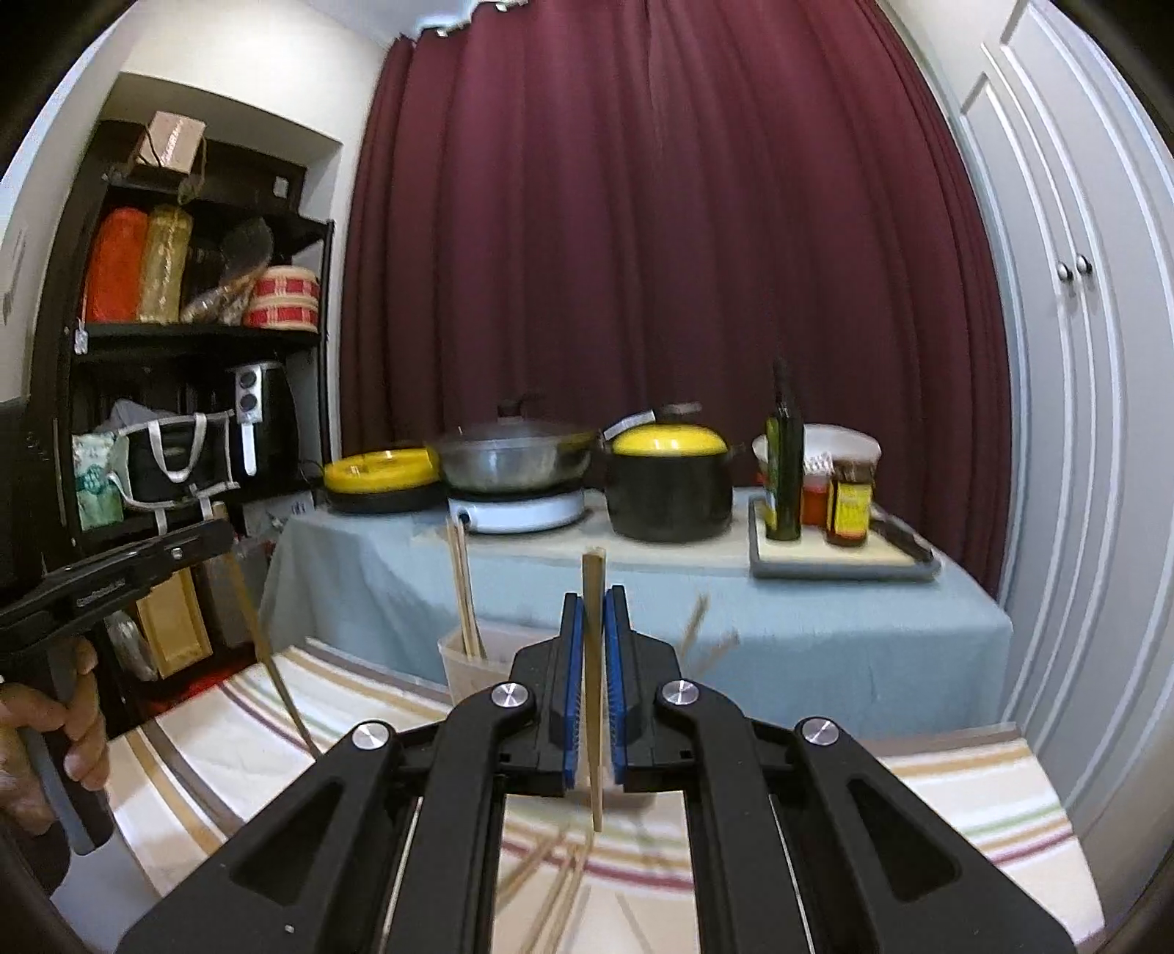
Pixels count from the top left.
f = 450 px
### After rotating the frame by 180°, which direction from the oil bottle at (784,456), left or right, would you look to find the white cooker?
right

### Swinging the camera right or left would put the oil bottle at (784,456) closer to the centre of view. Which is it?
right

### Would the jar have to move rightward in the picture to reach its centre?
no

